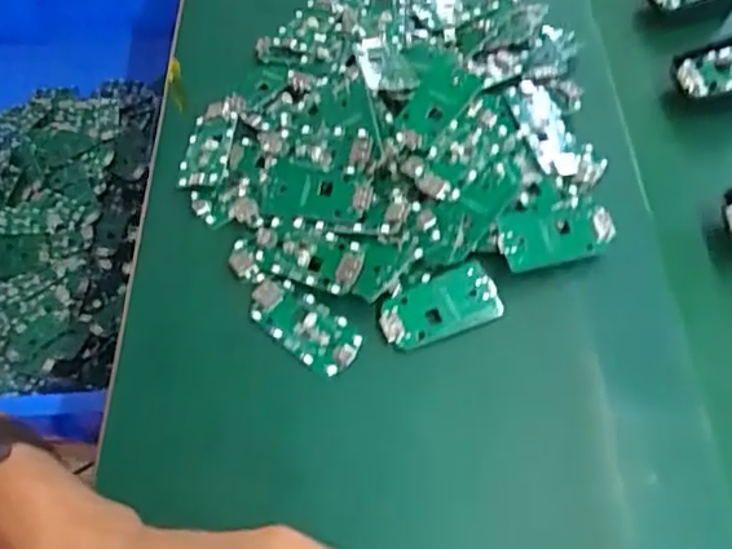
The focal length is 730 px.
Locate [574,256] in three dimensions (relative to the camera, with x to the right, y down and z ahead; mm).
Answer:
(112, -10, 403)

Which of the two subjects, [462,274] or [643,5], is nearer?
[462,274]

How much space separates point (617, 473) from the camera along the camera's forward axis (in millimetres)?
368

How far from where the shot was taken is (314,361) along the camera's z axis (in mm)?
380

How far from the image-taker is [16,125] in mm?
899

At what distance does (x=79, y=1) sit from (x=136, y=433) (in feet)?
3.058

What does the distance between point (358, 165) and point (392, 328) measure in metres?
0.094

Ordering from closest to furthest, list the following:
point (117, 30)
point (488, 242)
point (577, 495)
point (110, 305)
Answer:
1. point (577, 495)
2. point (488, 242)
3. point (110, 305)
4. point (117, 30)

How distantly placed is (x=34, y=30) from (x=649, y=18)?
81.0 cm

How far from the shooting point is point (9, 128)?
0.895m

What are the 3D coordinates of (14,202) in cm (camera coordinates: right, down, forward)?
(-41.0, -8.4, 82.8)

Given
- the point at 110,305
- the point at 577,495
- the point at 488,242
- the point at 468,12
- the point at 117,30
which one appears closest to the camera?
the point at 577,495

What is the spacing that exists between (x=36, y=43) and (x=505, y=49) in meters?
0.766

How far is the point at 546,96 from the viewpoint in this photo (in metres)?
0.450

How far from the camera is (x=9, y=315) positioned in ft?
2.510

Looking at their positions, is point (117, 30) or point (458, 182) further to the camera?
point (117, 30)

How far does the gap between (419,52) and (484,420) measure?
24.3 centimetres

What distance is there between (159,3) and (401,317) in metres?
0.816

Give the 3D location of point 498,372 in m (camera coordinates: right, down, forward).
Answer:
(0.067, 0.050, 0.382)

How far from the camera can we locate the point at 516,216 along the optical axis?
0.410 meters

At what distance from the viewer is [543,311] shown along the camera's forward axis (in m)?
0.396

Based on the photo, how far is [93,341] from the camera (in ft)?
2.520

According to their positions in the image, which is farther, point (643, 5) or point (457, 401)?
point (643, 5)
